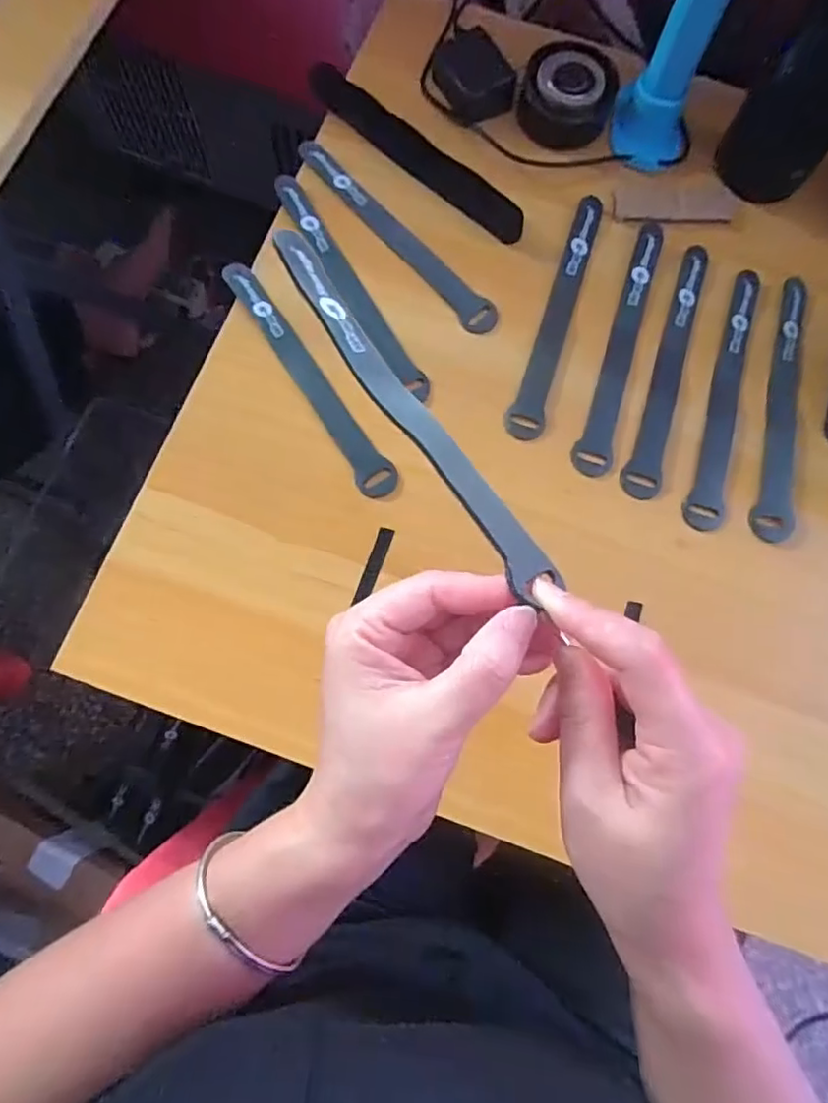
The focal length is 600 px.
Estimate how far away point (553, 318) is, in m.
0.417
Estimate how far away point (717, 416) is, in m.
0.403
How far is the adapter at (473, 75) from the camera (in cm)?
47.6
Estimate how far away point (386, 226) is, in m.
0.432
